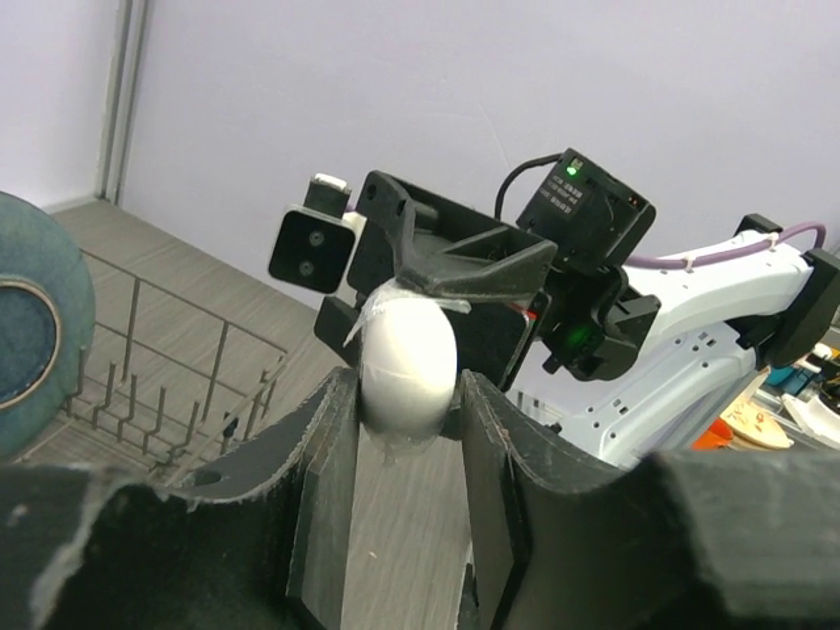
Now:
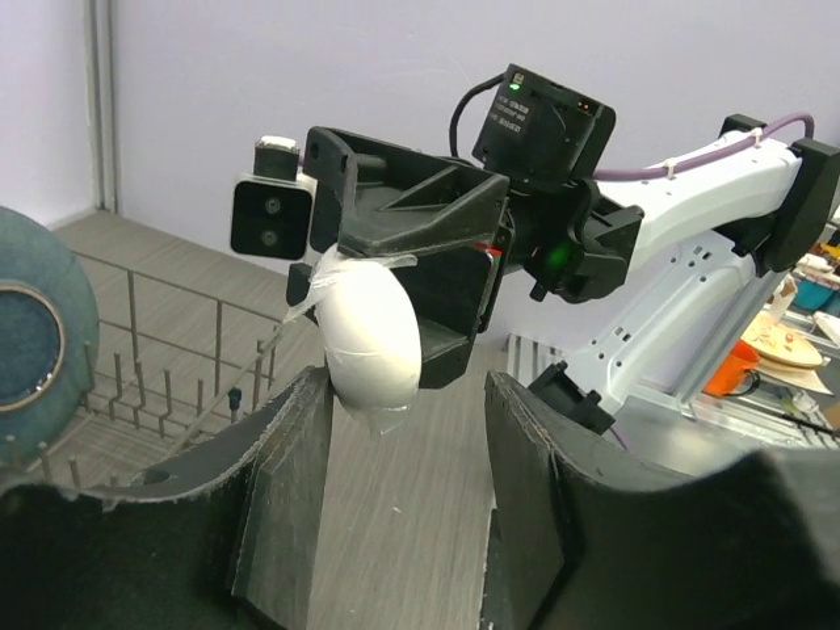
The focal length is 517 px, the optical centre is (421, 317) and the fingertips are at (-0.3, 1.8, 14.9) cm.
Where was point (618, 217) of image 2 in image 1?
[636, 305]
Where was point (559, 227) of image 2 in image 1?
[584, 308]
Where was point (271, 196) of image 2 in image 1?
[316, 229]
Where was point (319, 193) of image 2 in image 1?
[366, 233]
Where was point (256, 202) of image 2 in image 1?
[301, 233]
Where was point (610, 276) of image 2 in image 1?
[622, 360]
